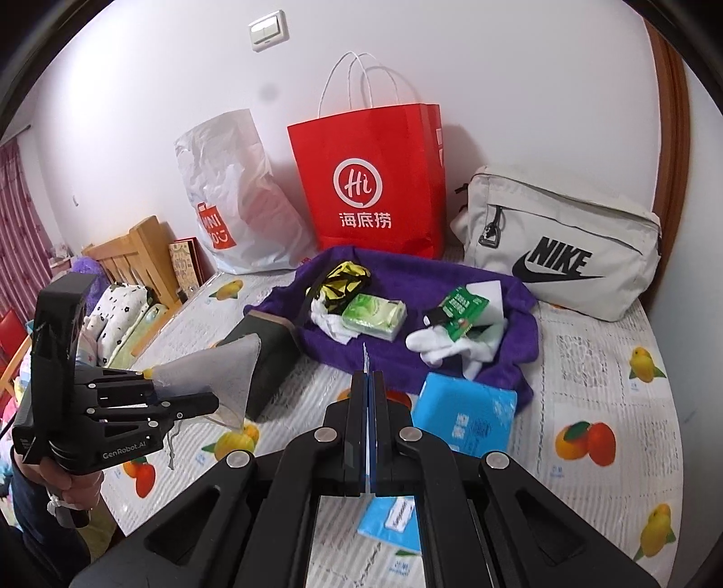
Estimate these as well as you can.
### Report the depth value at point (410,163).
Point (410,163) is at a depth of 356 millimeters.

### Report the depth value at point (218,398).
Point (218,398) is at a depth of 195 millimeters.

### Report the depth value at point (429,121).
Point (429,121) is at a depth of 336 millimeters.

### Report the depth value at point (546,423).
Point (546,423) is at a depth of 231 millimeters.

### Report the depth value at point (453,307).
Point (453,307) is at a depth of 325 millimeters.

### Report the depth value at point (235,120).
Point (235,120) is at a depth of 350 millimeters.

